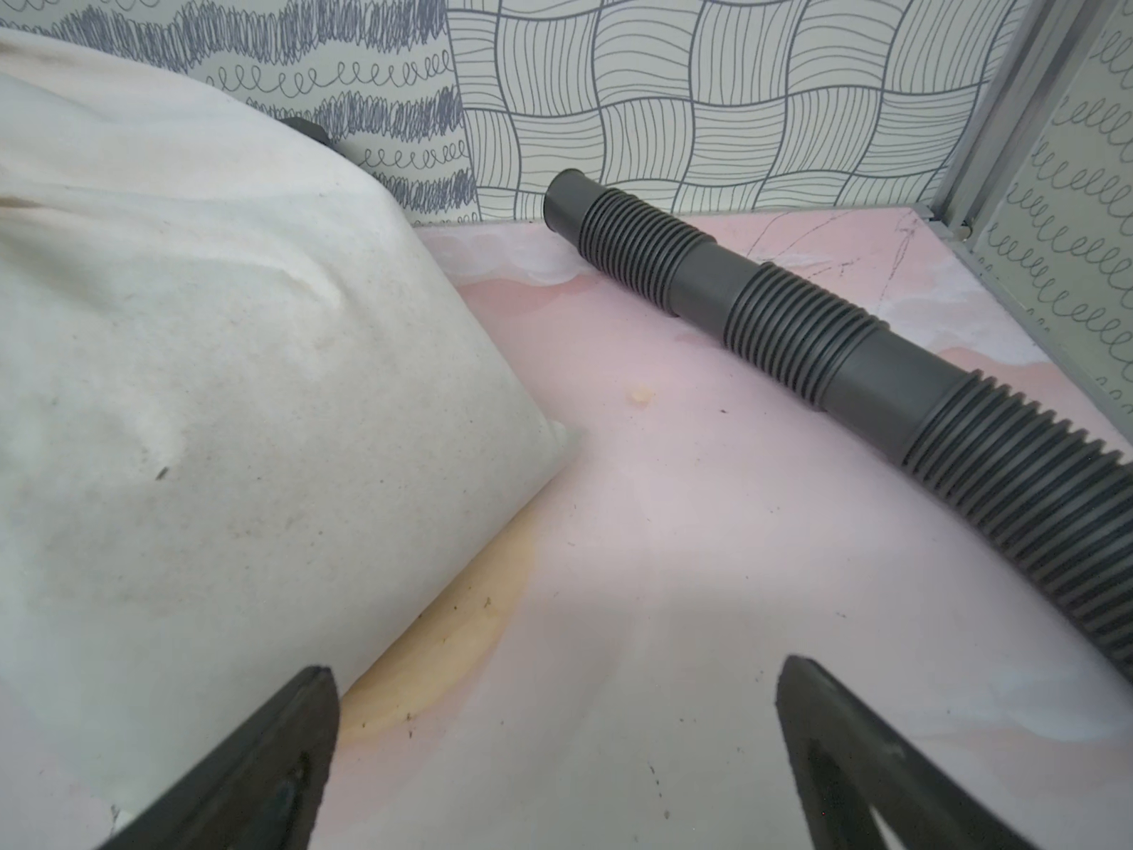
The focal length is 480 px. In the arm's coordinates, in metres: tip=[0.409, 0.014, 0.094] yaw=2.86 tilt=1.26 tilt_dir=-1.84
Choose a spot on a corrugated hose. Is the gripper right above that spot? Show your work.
Corrugated hose: pixel (785, 319)
Going straight down, the gripper lands at: (567, 781)
Error right in the picture ~ 0.109 m
Error up in the picture ~ 0.164 m
Picture right, in the arm's axes = (cos(yaw), sin(yaw)) = (cos(2.86), sin(2.86)) = (-0.961, 0.278)
Picture up, in the arm's axes = (-sin(yaw), cos(yaw)) = (-0.278, -0.961)
Move = error right * picture right + error up * picture up = 0.109 * (-0.961, 0.278) + 0.164 * (-0.278, -0.961) = (-0.150, -0.127) m
New position = tip + move = (0.409, 0.014) + (-0.150, -0.127) = (0.259, -0.113) m
Distance to move = sqrt((-0.150)**2 + (-0.127)**2) = 0.197 m
Lined up (within 0.02 m)? 0.197 >= 0.02, so no
